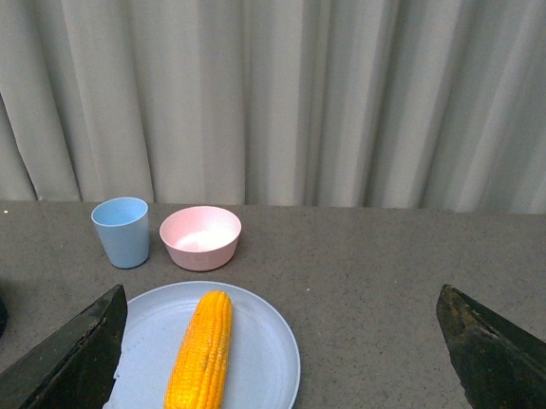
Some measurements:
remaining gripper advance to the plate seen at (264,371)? Roughly 7.0 inches ahead of the tips.
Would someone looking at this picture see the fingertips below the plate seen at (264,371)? No.
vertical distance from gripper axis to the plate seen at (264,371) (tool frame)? Estimate: 10.6 inches down.
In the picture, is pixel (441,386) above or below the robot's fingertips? In the picture, pixel (441,386) is below the robot's fingertips.
